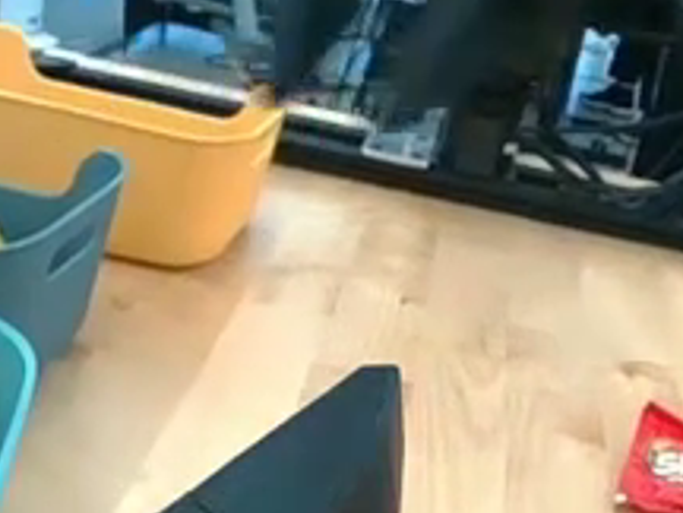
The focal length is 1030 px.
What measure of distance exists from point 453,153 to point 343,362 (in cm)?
31.7

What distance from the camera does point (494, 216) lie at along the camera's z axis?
74.6 centimetres

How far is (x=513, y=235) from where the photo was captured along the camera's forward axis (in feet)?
2.352

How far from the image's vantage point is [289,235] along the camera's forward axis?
2.113ft

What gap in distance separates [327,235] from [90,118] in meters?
0.183

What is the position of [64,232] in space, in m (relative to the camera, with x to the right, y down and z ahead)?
(-0.103, -0.009, 0.408)

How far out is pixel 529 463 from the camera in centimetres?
44.5

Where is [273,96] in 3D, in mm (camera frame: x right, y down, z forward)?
(-21, -52, 340)

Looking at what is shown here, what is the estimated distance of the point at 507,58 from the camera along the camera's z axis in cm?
33.2

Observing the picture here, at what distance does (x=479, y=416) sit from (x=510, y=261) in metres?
0.210

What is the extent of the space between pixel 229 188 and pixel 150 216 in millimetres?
43

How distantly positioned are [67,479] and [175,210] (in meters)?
0.188

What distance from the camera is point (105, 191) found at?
43.9cm

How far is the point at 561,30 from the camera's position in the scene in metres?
0.328

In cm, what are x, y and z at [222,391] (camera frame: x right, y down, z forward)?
(-5.0, 5.9, 46.5)

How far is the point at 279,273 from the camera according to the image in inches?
23.11

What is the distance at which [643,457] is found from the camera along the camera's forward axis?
428mm
